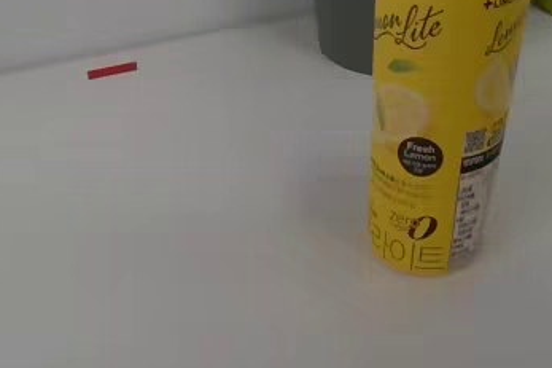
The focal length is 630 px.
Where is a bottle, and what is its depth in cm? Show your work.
Position in the image: (444, 59)
Opposite edges: (374, 38), (520, 47)
Apparent size = √((520 − 374)² + (47 − 38)²) = 146 px
Actual size ≈ 6.0 cm
Depth = focal length × actual size ÷ apparent size = 630 × 6.0 ÷ 146 = 25.9 cm
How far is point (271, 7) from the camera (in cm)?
61.8
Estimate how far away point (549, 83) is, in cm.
48.2
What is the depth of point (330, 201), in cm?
39.7
